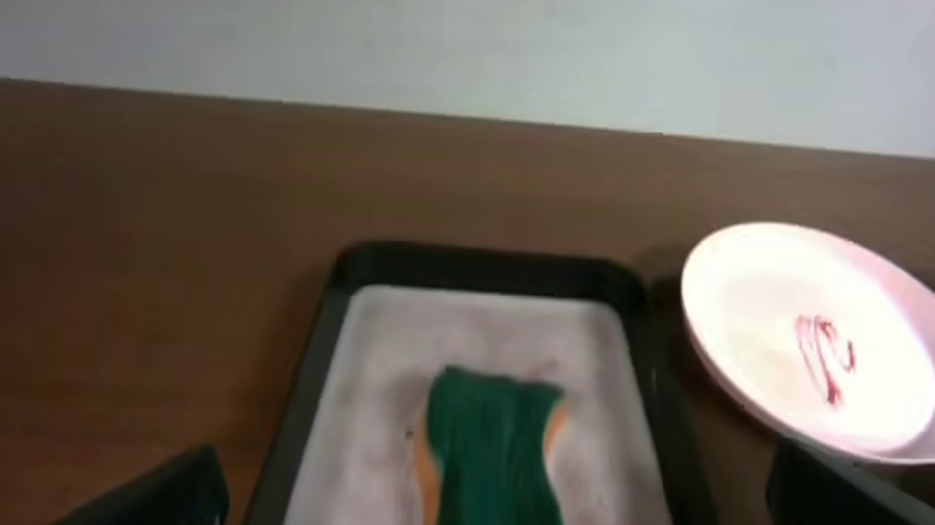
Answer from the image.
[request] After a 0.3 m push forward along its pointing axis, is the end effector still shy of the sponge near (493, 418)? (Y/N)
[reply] N
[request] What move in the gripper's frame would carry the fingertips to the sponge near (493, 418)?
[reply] 0.003 m left; 0.102 m down; 0.133 m forward
